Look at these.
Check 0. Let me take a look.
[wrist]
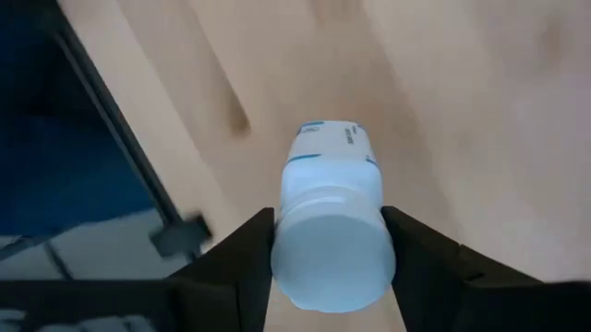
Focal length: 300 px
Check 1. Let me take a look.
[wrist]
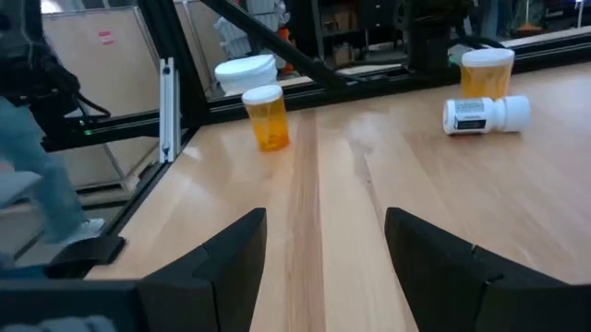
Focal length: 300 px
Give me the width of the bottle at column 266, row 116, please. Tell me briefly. About 41mm across.
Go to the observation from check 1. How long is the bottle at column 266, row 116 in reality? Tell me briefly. Roughly 73mm.
